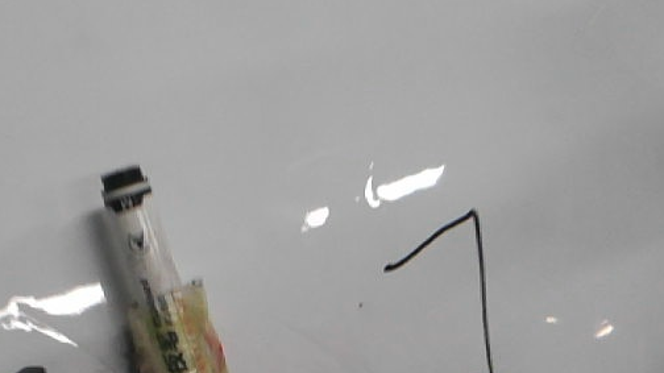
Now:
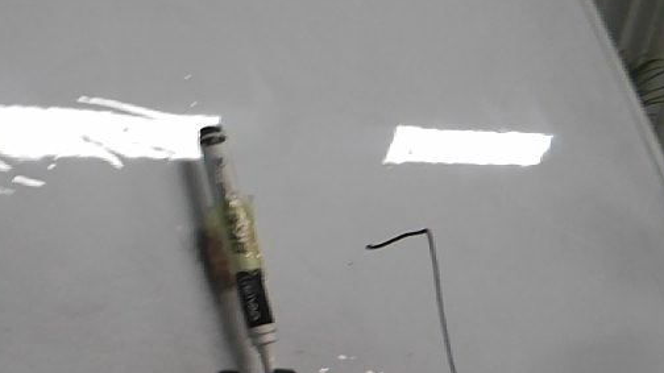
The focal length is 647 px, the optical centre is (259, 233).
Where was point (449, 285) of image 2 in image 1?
[500, 291]
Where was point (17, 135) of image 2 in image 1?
out of view
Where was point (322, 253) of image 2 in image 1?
[317, 307]
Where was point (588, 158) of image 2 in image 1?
out of view
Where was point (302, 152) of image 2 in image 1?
[279, 143]
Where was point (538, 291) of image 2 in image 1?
[618, 258]
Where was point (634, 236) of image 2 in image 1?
out of view
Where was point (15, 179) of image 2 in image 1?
out of view
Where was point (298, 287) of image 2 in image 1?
out of view
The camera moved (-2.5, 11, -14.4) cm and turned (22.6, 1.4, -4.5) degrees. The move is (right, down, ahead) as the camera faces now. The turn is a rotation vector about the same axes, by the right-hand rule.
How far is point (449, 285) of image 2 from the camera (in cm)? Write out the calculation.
Match in image 1: (500, 291)
Lens distortion: small
Without the rotation = (500, 291) rotated by (-22.6, -1.4, 4.5) degrees = (495, 593)
Shift in y = 593 − 285 = 308 px
Pixels from centre = 593 − 233 = 360 px
Depth = (focal length × move down − pixels from centre × move ahead) ÷ shift = (647 × 11 − 360 × (-14.4)) ÷ 308 = (7117 − (-5184)) ÷ 308 = 12301 ÷ 308 = 39.9 cm
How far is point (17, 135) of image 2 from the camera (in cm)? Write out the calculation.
Match in image 1: out of view, so can't triangulate
Depth by eye ≈ 29.6 cm
